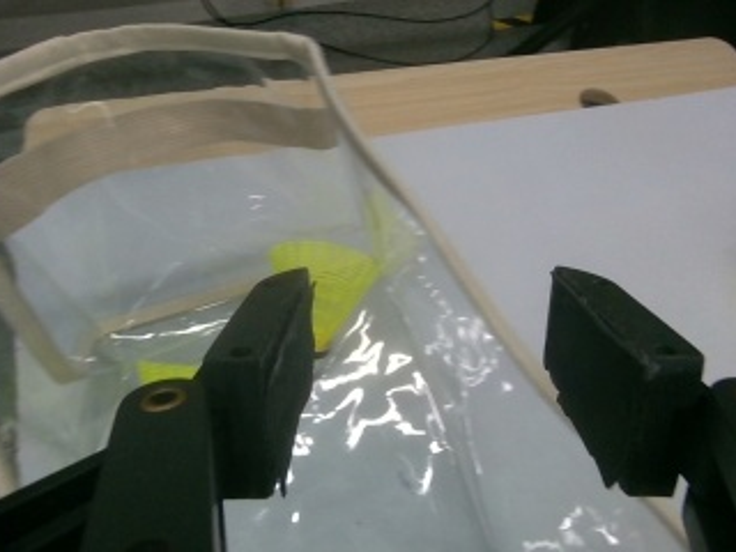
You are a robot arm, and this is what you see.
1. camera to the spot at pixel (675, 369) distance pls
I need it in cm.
6.8 centimeters
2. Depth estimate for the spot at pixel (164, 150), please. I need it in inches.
10.1 inches
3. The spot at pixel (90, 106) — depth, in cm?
22.6 centimeters
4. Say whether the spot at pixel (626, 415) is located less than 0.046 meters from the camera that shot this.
no
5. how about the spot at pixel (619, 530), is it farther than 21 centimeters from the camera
yes
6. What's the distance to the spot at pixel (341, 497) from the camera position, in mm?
300 millimeters
